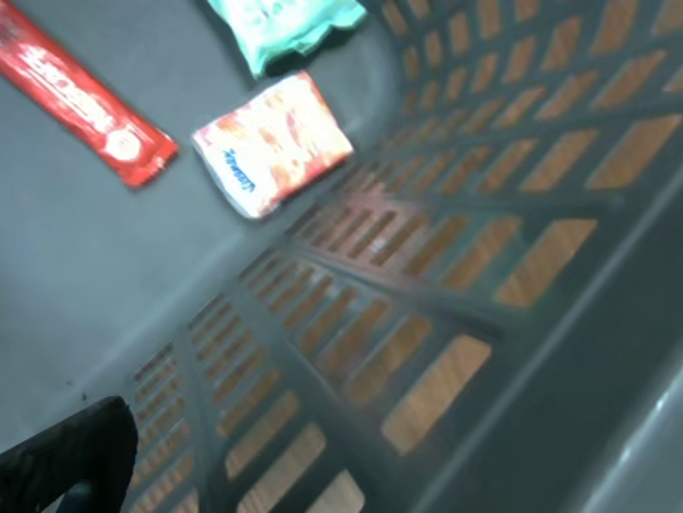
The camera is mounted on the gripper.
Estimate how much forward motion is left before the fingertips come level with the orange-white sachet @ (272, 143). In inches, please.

Something like 8.0 inches.

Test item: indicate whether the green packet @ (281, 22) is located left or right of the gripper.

It's left for the green packet @ (281, 22).

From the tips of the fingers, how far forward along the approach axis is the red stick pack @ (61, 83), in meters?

Still 0.185 meters.

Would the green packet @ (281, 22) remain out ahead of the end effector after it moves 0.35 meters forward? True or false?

False.

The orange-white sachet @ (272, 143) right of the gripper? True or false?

False.

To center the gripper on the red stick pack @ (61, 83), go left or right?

Left for the red stick pack @ (61, 83).

